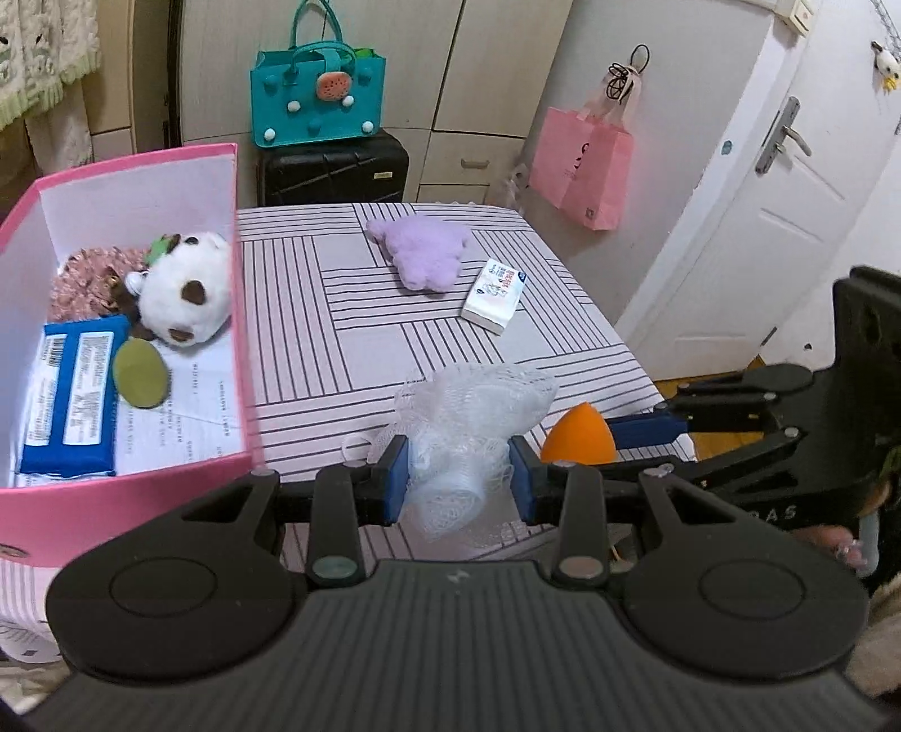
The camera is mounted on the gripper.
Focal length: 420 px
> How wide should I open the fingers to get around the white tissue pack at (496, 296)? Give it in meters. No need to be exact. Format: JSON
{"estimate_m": 0.04}
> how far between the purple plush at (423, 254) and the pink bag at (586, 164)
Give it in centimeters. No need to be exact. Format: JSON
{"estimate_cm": 79}
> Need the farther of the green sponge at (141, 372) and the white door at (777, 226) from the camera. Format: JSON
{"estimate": "white door"}
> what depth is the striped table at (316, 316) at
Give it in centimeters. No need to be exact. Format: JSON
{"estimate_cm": 33}
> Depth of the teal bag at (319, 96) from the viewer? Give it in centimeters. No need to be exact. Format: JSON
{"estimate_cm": 73}
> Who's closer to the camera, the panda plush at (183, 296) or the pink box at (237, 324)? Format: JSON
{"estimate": "pink box"}
